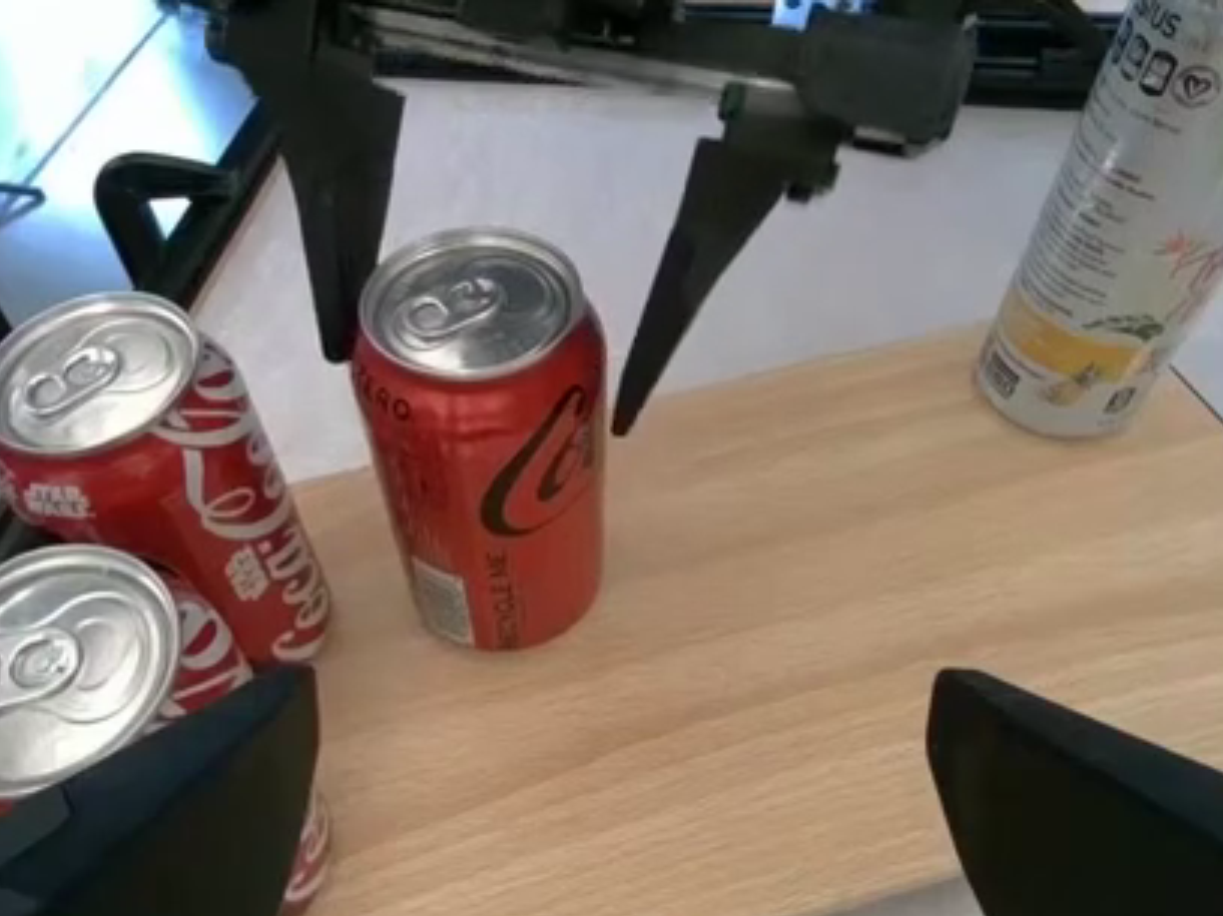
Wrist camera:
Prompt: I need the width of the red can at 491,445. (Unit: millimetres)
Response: 60 mm

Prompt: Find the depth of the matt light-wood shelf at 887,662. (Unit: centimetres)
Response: 30.2 cm

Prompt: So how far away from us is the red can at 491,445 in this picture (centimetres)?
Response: 23.1 cm

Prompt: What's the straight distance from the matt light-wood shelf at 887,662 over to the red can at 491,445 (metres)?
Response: 0.154 m

